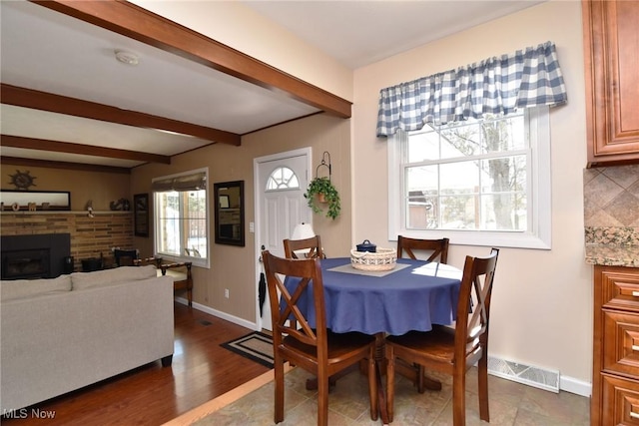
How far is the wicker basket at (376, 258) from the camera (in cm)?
195.9
